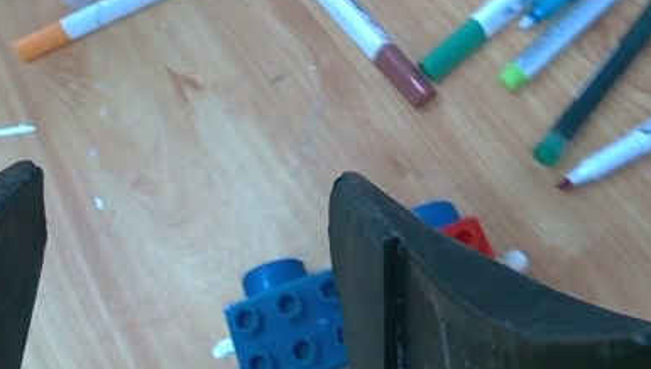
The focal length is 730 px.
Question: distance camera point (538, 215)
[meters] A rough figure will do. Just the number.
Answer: 0.31

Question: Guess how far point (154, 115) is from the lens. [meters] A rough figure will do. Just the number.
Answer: 0.35

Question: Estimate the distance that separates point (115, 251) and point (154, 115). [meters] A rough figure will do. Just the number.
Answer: 0.07

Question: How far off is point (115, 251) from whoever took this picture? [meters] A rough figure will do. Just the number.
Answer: 0.33

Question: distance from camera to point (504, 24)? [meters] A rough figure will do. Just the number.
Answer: 0.33

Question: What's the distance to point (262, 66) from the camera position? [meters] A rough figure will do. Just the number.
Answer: 0.34

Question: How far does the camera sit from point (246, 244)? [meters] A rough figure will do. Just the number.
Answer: 0.32

